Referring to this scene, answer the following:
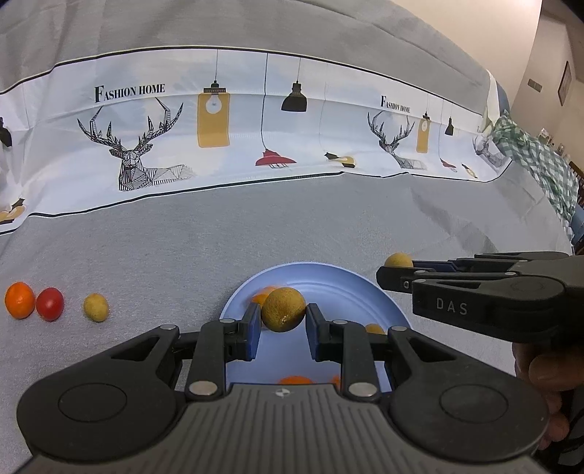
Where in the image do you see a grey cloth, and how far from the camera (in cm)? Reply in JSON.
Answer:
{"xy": [219, 237], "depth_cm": 32.8}

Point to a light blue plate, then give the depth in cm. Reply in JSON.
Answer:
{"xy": [368, 288], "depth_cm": 29.3}

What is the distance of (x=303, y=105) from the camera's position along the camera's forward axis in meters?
0.515

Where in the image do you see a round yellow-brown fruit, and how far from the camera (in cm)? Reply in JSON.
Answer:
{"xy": [284, 309], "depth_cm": 15.4}

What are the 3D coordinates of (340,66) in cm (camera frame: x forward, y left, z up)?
(49.1, -11.9, 38.7)

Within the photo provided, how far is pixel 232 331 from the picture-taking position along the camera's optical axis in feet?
0.340

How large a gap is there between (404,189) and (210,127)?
405 millimetres

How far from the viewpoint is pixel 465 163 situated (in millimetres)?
824

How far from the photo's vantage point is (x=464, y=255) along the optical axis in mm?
420

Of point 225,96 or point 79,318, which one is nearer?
point 79,318

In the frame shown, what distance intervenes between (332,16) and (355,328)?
1.987ft

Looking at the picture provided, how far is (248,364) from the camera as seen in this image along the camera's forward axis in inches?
8.78

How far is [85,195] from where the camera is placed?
31.9 centimetres

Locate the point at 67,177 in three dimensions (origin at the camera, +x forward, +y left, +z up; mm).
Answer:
(327, 356, 109)

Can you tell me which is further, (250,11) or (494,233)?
(494,233)

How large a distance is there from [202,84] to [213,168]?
16.4 centimetres

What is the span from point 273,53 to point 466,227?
508 millimetres

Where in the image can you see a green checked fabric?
(540, 164)

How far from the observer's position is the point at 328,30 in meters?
0.433

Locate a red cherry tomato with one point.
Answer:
(50, 303)

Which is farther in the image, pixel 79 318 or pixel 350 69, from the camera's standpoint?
pixel 350 69

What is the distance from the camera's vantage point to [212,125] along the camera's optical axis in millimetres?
460

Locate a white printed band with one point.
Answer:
(255, 128)
